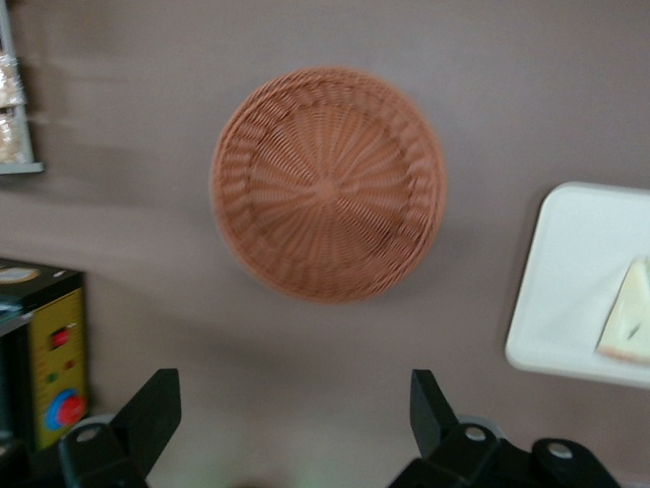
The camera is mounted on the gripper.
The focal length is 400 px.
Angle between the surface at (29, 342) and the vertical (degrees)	5°
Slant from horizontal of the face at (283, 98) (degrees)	58°
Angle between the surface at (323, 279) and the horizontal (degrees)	51°
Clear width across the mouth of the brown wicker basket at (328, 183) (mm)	275 millimetres
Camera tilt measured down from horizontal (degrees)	75°
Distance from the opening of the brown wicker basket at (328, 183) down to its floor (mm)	47 millimetres
